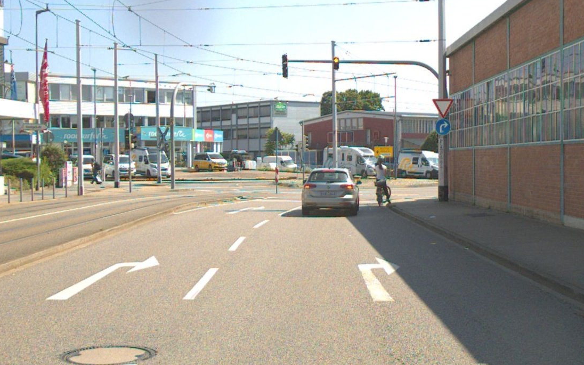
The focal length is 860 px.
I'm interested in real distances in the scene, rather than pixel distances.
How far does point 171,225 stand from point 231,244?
597cm

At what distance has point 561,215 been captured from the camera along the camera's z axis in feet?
62.7

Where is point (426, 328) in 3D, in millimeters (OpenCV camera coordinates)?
(1295, 1340, 8289)

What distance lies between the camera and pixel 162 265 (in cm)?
1362

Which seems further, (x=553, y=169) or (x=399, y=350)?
(x=553, y=169)

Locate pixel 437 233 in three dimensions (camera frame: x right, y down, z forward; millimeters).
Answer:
(3379, 1123, 19969)

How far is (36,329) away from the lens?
324 inches

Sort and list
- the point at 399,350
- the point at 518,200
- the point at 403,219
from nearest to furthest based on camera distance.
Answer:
1. the point at 399,350
2. the point at 518,200
3. the point at 403,219

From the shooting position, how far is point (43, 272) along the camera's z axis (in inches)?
504

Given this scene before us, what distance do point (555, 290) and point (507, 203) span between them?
13.7m

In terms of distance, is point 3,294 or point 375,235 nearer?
point 3,294

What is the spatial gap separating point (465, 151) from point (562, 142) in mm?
11489

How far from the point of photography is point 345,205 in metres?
27.1

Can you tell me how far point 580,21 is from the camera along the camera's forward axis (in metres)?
17.6

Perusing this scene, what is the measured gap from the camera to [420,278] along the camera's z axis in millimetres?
11945

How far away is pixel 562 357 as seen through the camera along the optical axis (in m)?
6.97

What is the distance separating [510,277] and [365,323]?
4.14m

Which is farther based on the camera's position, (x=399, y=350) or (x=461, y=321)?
(x=461, y=321)

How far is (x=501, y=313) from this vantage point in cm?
909

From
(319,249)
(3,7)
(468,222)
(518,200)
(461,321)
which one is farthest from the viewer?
(3,7)

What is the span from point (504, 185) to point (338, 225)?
17.6ft

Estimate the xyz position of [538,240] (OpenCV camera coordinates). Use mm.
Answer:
(4681, 1042, 16215)

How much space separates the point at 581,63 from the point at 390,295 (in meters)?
9.37
